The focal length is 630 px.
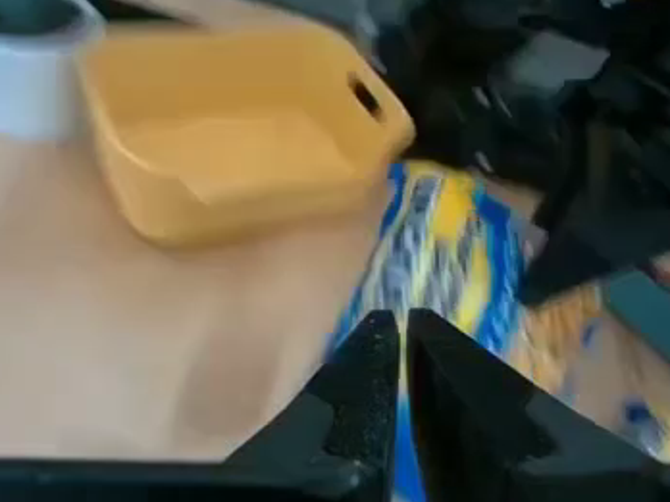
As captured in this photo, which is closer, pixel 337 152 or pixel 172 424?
pixel 172 424

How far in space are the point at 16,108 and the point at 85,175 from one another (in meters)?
0.064

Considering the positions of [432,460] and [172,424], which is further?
[172,424]

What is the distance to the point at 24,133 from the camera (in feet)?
1.448

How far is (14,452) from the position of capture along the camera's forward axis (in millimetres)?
302

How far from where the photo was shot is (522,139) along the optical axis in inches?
22.41

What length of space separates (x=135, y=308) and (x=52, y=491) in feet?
1.170

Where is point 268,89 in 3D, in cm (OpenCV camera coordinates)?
(-5.4, -13.3, 50.6)

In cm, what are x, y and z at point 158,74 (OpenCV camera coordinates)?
(-12.8, -12.9, 44.7)

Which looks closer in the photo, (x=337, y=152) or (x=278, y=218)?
(x=278, y=218)

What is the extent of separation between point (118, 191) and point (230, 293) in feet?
0.314

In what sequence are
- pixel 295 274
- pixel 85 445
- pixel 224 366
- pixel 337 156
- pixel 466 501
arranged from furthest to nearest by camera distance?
pixel 337 156 → pixel 295 274 → pixel 224 366 → pixel 85 445 → pixel 466 501

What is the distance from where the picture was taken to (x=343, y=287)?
1.413 ft

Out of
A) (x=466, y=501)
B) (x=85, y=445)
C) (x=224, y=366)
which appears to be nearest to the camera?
(x=466, y=501)

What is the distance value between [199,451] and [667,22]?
0.289 meters

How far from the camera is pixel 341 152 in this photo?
510 millimetres

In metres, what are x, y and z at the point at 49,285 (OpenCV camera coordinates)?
(-0.170, 0.020, 0.371)

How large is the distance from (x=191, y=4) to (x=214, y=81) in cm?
19.6

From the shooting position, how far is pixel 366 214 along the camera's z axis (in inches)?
19.21

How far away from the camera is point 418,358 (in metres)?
0.092

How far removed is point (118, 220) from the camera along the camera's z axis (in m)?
0.418

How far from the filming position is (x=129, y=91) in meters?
0.443

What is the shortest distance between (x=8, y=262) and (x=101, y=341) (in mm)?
79
